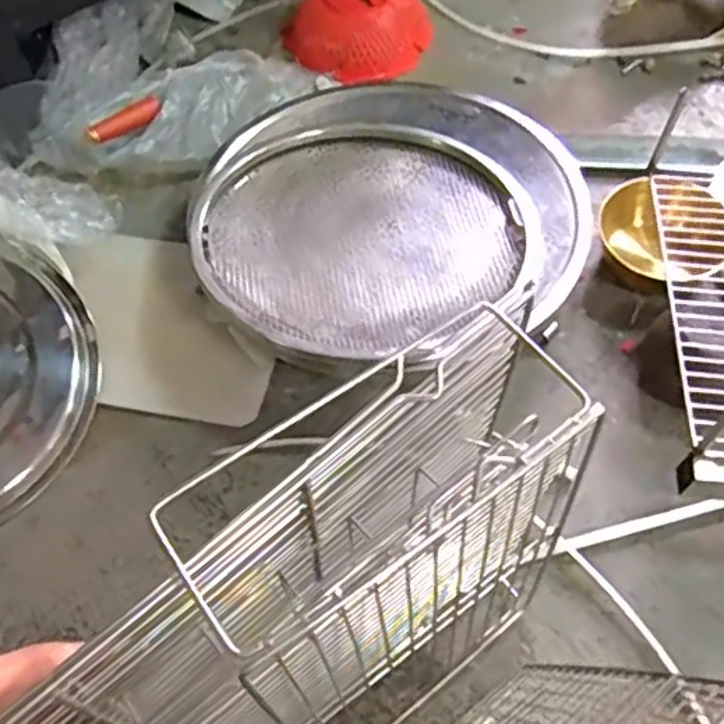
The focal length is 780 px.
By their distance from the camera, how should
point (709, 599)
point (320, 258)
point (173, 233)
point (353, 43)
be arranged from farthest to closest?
point (353, 43) → point (173, 233) → point (320, 258) → point (709, 599)

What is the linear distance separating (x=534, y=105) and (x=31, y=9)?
21.89 inches

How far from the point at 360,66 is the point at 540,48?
0.765 ft

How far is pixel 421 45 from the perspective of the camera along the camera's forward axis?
100.7 centimetres

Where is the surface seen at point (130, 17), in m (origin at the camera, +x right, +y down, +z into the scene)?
(-0.285, -0.424, 0.968)

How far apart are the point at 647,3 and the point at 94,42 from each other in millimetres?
715

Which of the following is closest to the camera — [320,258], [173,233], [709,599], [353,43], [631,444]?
[709,599]

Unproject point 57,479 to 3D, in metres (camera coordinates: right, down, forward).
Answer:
(-0.258, 0.100, 0.664)

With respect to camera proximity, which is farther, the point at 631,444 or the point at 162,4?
the point at 162,4

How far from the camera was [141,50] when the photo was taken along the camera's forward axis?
0.962 m

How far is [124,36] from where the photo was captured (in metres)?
0.949

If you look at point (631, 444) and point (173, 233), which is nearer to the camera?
point (631, 444)

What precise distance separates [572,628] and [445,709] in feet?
0.372

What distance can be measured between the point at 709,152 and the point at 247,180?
1.648 ft

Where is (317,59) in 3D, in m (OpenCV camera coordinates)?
(-0.055, -0.374, 0.969)

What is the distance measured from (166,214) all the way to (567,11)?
0.594m

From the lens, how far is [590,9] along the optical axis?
1.023 metres

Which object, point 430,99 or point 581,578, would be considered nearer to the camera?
point 581,578

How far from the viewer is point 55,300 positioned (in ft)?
2.624

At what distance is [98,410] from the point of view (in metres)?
0.707

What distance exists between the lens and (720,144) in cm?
84.9

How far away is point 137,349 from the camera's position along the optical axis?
2.433 feet

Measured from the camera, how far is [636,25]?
1039mm
